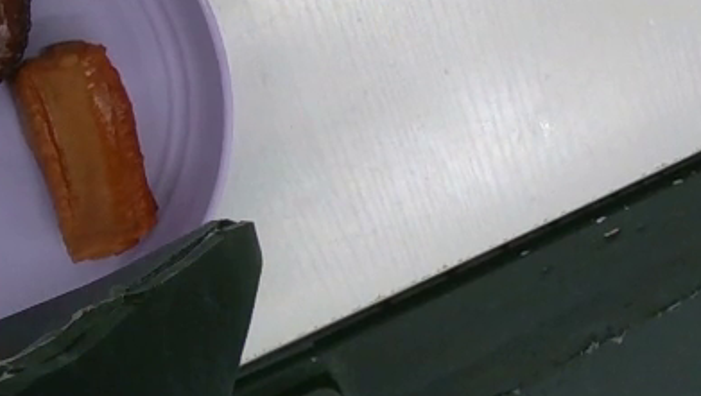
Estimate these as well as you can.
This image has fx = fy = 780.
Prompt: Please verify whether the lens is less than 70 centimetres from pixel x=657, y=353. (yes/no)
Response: Yes.

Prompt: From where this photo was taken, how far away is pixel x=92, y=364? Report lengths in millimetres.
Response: 97 millimetres.

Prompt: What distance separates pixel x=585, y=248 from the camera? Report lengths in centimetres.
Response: 35.4 centimetres.

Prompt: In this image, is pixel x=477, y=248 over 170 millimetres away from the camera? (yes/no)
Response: Yes.

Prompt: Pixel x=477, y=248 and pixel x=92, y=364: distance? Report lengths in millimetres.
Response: 258 millimetres.

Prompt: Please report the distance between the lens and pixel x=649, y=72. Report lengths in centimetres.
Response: 33.4 centimetres.

